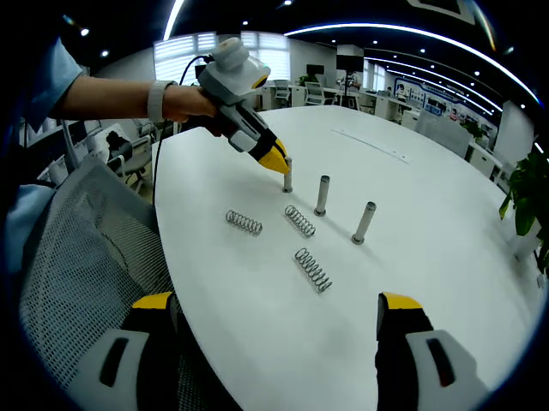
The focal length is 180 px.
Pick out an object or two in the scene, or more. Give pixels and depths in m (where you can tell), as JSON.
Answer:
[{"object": "mesh chair", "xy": [77, 282]}, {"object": "pin", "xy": [287, 176], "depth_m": 0.278}]

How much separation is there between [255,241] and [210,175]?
0.203 meters

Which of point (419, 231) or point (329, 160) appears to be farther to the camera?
point (329, 160)

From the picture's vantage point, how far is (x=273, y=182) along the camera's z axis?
0.322m

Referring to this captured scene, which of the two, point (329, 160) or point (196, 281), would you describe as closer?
point (196, 281)

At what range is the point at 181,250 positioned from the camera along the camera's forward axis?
211 millimetres

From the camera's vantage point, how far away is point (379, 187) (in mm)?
310

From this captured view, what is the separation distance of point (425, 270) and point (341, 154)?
33.2 centimetres

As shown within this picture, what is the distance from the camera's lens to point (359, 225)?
20.2 cm

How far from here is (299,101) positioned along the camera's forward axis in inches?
131.43

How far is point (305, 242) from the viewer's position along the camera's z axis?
0.221 meters

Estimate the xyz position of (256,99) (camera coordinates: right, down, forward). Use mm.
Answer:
(-562, -3010, 4159)

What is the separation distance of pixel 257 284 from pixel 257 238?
0.064 meters

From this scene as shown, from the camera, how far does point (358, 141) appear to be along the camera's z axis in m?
0.498

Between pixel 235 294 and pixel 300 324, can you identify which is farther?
pixel 235 294

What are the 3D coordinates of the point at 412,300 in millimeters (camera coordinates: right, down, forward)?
(79, 52, 76)

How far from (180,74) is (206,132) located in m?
4.043

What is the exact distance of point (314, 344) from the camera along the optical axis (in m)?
0.130
